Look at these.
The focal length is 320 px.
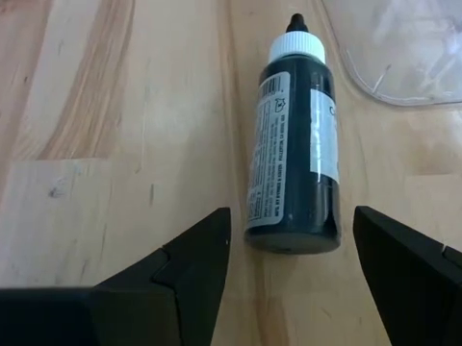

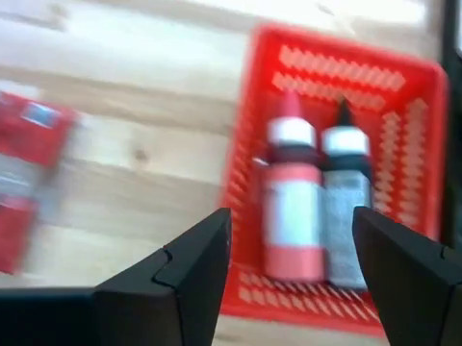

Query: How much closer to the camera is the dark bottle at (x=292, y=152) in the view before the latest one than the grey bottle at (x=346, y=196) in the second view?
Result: 0.080 meters
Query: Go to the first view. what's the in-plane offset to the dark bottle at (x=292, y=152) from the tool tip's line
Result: 0.003 meters left, then 0.024 meters up
